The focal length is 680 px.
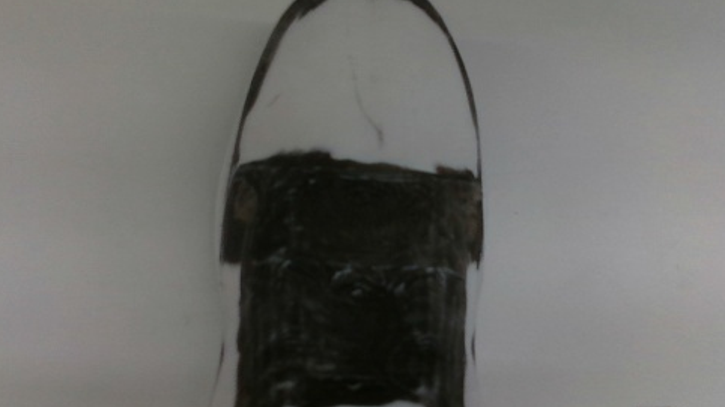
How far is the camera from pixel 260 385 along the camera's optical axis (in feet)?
0.366

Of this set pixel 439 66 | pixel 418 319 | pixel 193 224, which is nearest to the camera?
pixel 418 319

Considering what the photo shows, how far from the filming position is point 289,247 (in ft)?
0.380

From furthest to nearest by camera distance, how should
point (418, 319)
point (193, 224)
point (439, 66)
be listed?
1. point (193, 224)
2. point (439, 66)
3. point (418, 319)

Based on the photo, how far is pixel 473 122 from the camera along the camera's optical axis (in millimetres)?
144

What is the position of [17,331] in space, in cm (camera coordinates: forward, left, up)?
(15.9, 7.8, -2.9)

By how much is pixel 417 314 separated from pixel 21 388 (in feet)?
0.326

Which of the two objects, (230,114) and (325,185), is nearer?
(325,185)

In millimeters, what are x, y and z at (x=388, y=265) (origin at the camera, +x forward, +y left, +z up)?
(115, -4, -10)

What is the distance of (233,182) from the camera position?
12.8cm

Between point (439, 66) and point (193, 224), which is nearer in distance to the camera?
point (439, 66)

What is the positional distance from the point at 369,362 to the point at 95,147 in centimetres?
9.0

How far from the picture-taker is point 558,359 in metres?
0.160

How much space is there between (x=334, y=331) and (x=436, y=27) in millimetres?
69

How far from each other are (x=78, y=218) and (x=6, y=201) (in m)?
0.016

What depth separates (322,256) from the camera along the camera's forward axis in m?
0.114

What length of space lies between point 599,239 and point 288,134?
0.275 ft

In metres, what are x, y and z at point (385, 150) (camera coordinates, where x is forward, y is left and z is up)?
(0.121, -0.004, 0.009)

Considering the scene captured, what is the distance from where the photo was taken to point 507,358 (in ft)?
0.524

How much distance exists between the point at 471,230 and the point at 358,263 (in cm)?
3.0

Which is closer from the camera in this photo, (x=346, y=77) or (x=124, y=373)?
(x=346, y=77)

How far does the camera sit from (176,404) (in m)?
0.159

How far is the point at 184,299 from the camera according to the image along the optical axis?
16.0 centimetres
